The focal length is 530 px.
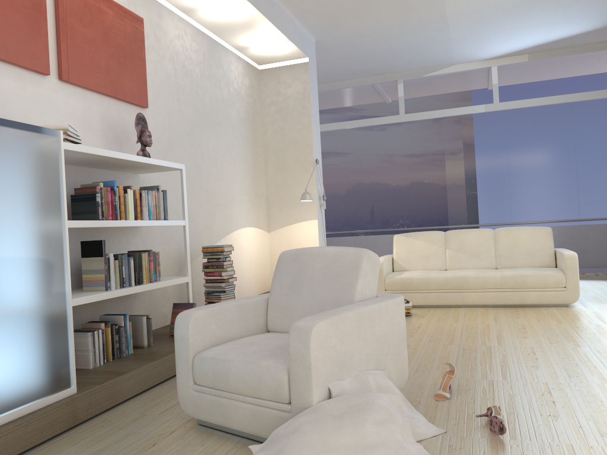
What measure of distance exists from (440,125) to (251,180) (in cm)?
1005

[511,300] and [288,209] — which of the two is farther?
[288,209]

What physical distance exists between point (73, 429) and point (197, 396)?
68cm

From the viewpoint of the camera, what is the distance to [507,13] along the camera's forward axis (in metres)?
6.72

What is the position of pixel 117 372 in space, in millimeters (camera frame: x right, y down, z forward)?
(-1127, 876, 3178)

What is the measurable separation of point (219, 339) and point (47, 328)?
2.80ft

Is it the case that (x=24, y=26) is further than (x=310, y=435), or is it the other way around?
(x=24, y=26)

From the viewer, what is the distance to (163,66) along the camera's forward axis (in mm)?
4957

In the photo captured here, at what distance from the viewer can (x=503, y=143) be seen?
862 centimetres

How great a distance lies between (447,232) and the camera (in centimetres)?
654

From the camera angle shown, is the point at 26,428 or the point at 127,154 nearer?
the point at 26,428

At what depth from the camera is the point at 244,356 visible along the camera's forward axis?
2.47 meters

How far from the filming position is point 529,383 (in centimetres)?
305

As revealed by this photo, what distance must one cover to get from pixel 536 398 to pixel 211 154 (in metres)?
4.09

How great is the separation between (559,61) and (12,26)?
8.23 meters

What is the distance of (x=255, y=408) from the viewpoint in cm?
238

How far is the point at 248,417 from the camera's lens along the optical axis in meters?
2.41

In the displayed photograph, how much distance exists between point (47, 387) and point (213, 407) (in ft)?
2.75

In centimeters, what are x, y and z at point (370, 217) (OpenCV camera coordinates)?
(183, -28, 1441)

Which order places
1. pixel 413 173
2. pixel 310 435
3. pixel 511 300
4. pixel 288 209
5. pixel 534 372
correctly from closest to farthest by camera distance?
pixel 310 435
pixel 534 372
pixel 511 300
pixel 288 209
pixel 413 173

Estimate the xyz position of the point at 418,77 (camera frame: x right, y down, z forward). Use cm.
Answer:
(199, -258, 907)

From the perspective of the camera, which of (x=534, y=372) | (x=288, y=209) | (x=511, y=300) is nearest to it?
(x=534, y=372)

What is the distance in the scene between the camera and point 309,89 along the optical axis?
6949 mm
